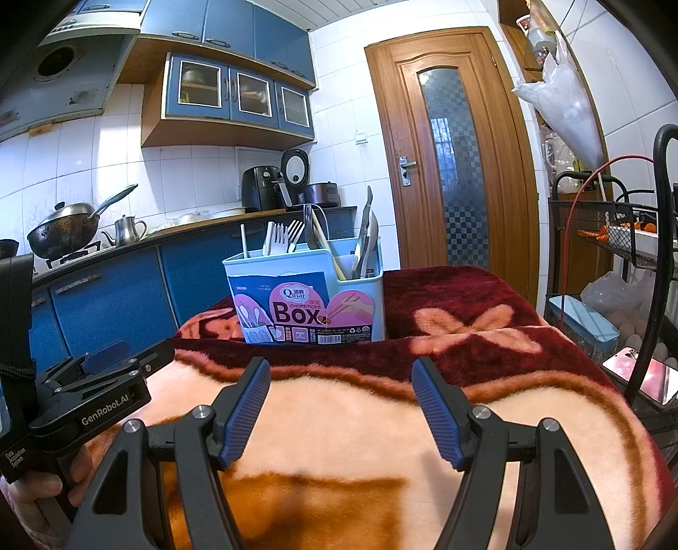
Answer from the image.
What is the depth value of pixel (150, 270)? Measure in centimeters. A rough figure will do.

62

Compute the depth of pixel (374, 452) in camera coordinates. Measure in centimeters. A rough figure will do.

14

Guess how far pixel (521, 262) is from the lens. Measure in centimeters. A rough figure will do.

120

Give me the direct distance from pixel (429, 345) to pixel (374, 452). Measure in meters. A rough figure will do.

0.14

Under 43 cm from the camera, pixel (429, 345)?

Yes.

